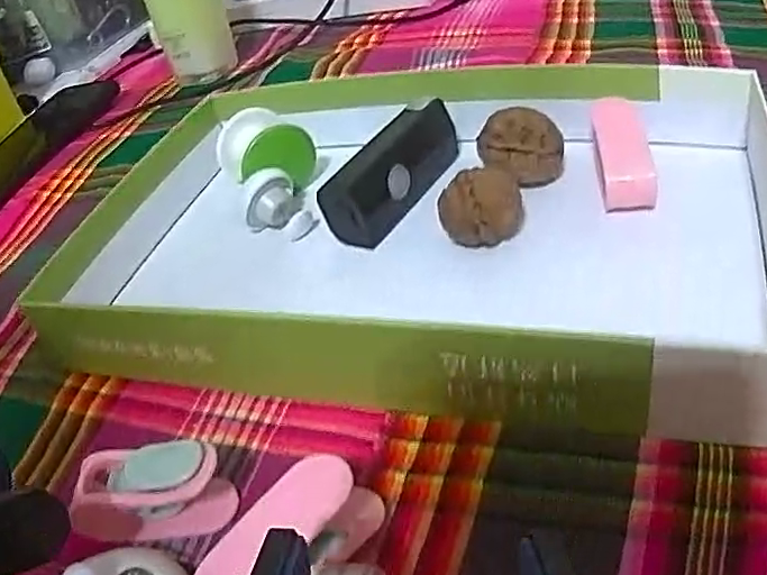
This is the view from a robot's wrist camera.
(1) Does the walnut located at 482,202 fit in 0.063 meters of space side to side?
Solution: Yes
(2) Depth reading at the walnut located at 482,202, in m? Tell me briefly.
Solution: Approximately 0.213 meters.
